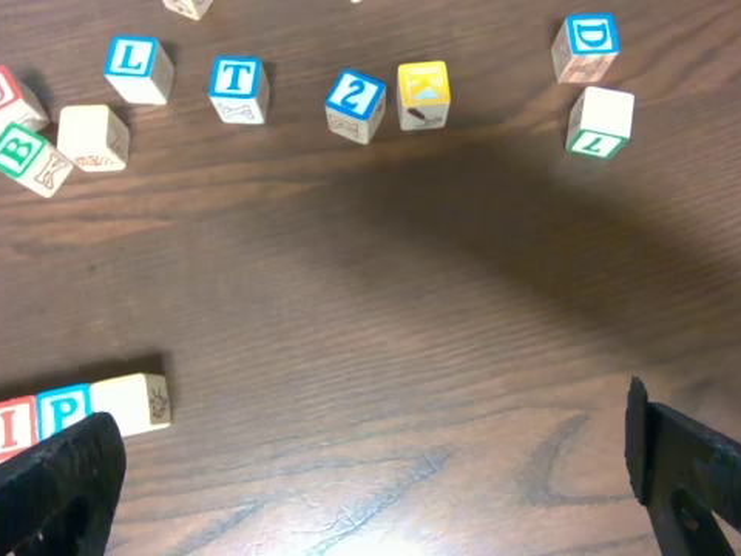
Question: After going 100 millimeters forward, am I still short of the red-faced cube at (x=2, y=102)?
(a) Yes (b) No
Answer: a

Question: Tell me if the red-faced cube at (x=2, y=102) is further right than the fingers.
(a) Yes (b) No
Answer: b

